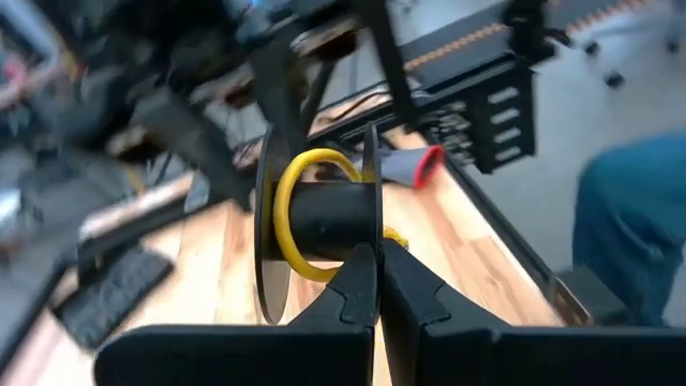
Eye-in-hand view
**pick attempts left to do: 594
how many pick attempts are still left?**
594 pick attempts

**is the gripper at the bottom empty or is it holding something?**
it's holding something.

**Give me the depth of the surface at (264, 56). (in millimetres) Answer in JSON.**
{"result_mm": 188}

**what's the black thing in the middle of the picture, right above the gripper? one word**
spool

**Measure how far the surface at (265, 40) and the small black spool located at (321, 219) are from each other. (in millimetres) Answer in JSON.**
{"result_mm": 126}

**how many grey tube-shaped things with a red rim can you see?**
just one

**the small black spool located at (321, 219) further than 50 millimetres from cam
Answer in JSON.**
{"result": true}

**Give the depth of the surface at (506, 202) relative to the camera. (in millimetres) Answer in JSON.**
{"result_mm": 1357}

